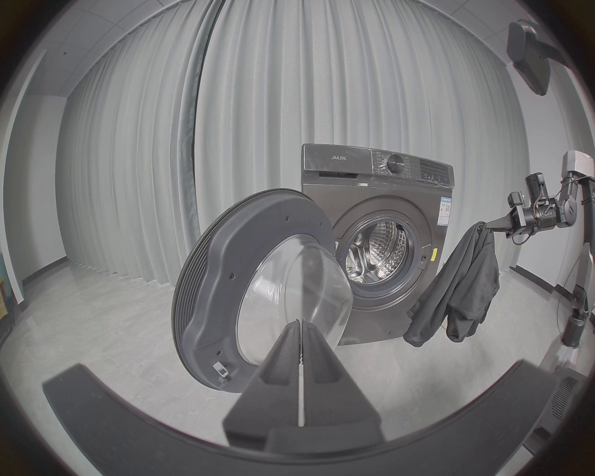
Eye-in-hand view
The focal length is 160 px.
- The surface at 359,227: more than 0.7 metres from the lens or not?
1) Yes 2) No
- 2)
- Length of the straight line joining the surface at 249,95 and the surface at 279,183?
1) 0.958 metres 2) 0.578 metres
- 2)
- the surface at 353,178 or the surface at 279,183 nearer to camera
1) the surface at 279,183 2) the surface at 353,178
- 2)
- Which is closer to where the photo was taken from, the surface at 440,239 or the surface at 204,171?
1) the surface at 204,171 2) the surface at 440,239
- 2)
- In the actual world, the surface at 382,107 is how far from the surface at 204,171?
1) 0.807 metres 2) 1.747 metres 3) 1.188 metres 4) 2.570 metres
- 3)
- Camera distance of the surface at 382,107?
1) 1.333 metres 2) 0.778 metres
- 2)
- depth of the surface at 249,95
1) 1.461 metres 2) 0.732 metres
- 2)
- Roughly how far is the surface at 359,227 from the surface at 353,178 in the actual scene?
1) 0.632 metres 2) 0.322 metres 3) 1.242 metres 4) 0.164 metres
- 4)
